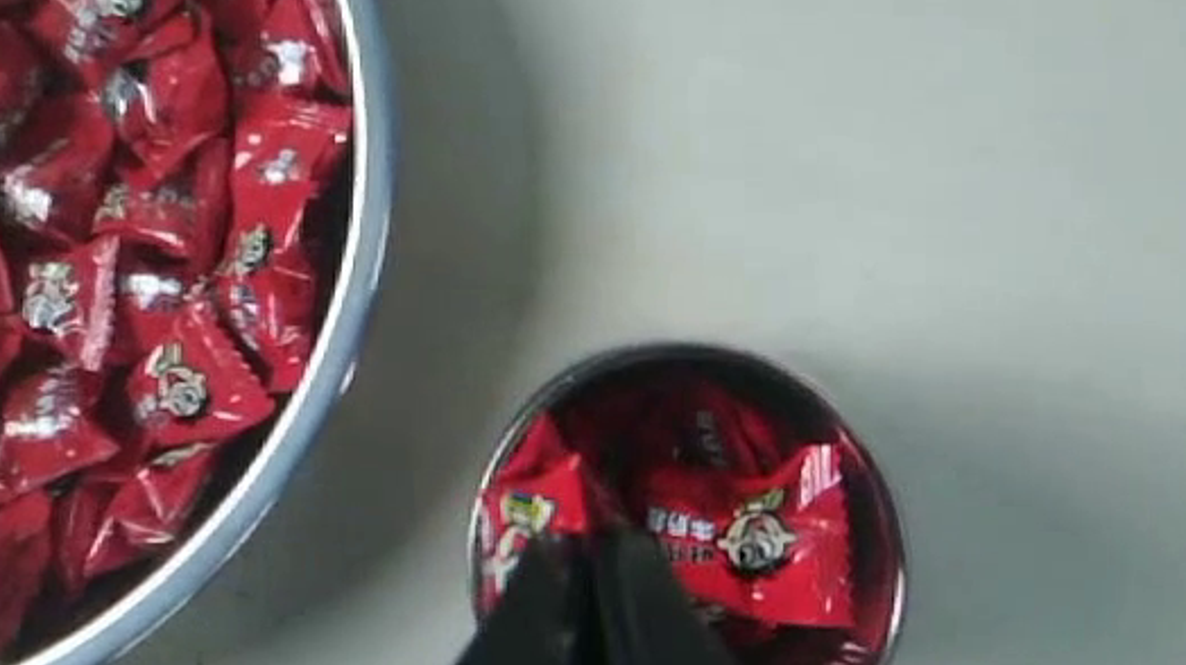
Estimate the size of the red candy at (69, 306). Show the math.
Actual size ≈ 2.2 cm
Edge pixels: (69, 252), (69, 358)
Size in the image = 358 − 252 = 106 px
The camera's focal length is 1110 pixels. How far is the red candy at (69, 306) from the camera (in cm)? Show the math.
Depth = focal length × actual size ÷ size in the image = 1110 × 2.2 ÷ 106 = 23.0 cm
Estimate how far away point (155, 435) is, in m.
0.235
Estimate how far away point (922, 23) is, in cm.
24.7
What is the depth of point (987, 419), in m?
0.239
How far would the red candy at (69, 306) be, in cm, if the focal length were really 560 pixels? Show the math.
Depth = focal length × actual size ÷ size in the image = 560 × 2.2 ÷ 106 = 11.6 cm
